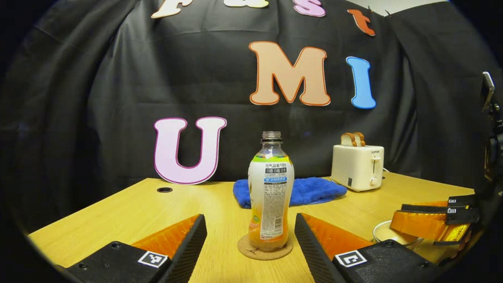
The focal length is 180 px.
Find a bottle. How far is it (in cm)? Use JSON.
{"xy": [270, 172], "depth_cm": 19.7}
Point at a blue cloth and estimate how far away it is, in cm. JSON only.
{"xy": [316, 190], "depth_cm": 43.8}
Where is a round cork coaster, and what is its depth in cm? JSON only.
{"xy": [245, 248], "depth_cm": 22.7}
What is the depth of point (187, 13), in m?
0.604
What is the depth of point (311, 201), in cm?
40.8
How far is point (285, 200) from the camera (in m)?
0.205
